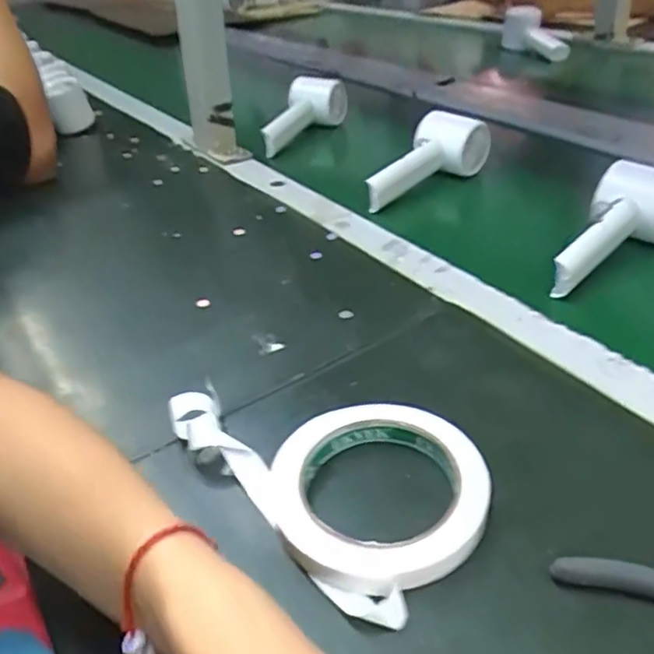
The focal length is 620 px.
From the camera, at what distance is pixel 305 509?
0.297m

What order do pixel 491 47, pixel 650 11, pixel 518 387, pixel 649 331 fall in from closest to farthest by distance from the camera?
pixel 518 387, pixel 649 331, pixel 650 11, pixel 491 47

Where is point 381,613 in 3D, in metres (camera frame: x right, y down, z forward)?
(0.023, 0.120, 0.261)

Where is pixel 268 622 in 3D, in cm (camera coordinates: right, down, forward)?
(-1.8, 9.1, 19.2)

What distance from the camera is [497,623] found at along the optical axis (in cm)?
25.9

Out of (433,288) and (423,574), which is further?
(433,288)

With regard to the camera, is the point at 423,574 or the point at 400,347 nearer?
the point at 423,574

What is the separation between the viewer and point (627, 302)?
0.546 m

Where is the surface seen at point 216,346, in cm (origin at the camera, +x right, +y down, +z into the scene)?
(-7.6, 1.3, 42.7)

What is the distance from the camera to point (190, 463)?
353 mm

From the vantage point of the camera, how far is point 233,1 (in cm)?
143.7

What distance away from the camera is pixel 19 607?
0.941 meters

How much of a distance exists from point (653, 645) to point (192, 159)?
62.4cm

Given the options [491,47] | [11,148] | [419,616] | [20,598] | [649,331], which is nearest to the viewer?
[419,616]

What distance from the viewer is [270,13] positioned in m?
1.608

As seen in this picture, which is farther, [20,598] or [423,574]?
[20,598]

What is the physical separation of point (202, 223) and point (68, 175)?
0.226 metres

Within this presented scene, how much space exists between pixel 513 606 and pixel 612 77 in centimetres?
92.3

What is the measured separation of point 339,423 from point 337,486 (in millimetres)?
33

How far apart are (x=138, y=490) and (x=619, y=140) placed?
0.654 meters

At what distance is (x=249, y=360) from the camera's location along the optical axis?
1.357ft

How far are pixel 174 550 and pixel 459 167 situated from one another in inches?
20.31

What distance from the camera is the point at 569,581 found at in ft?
0.878
